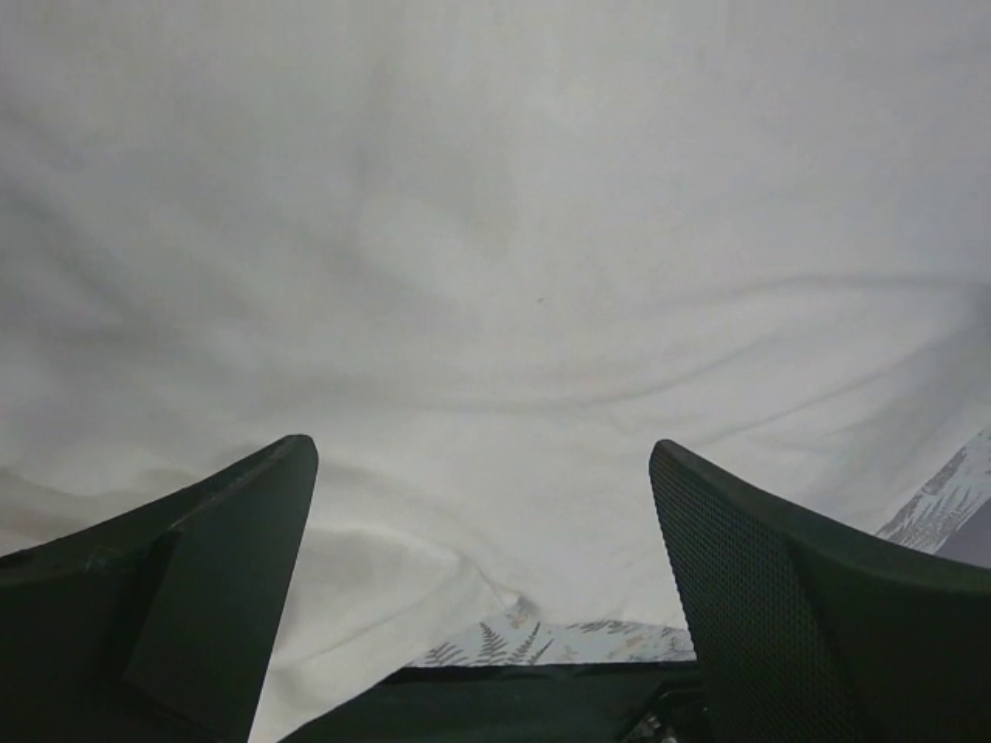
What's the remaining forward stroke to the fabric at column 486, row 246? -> Approximately 78 mm
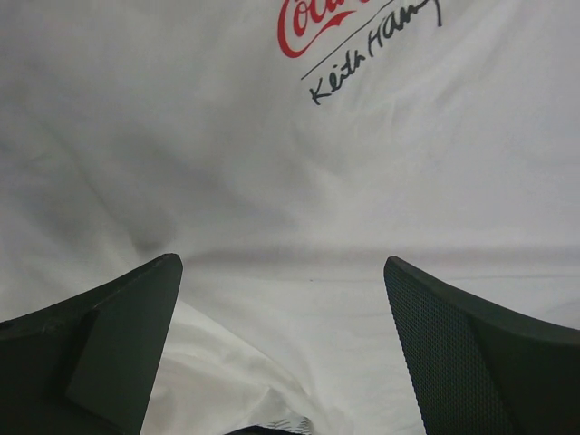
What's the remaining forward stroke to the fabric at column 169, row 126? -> Approximately 38 mm
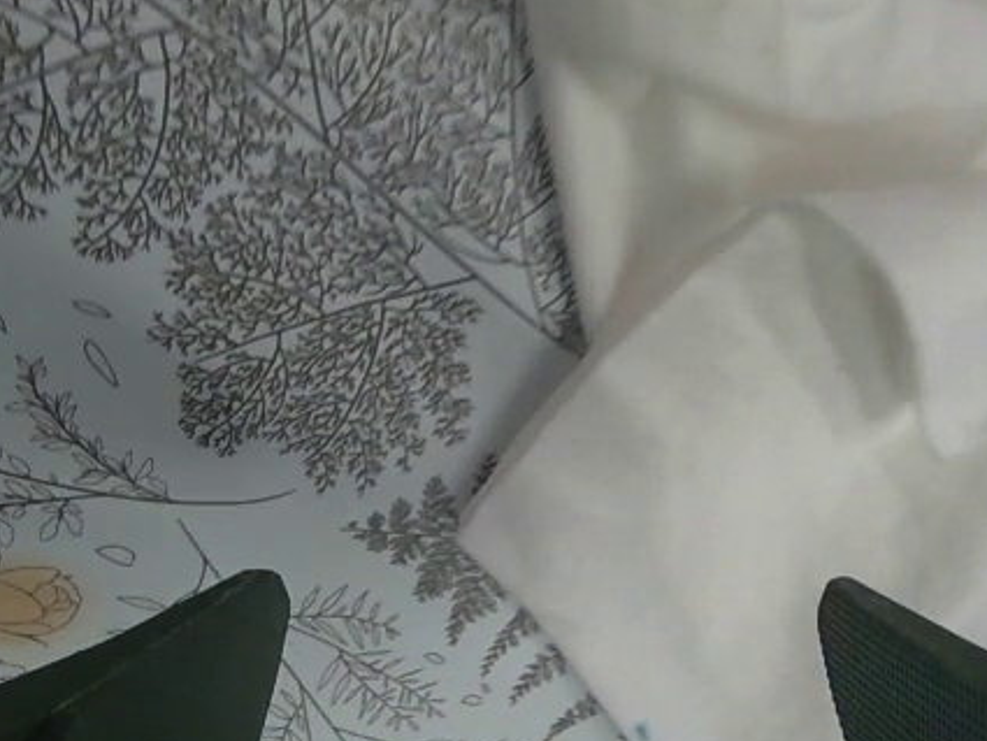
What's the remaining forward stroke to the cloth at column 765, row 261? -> Approximately 72 mm
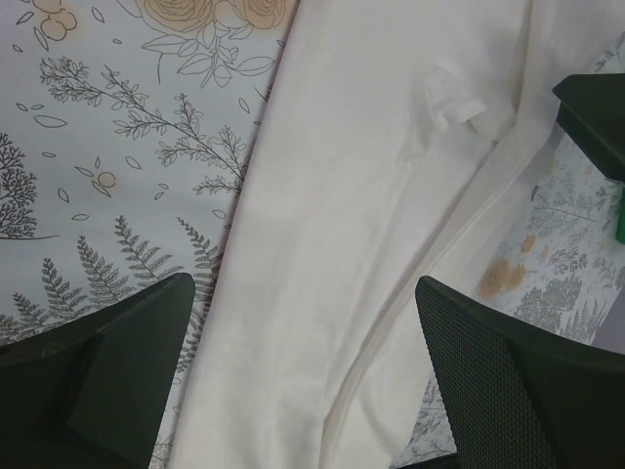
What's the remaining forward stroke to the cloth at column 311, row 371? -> Approximately 27 mm
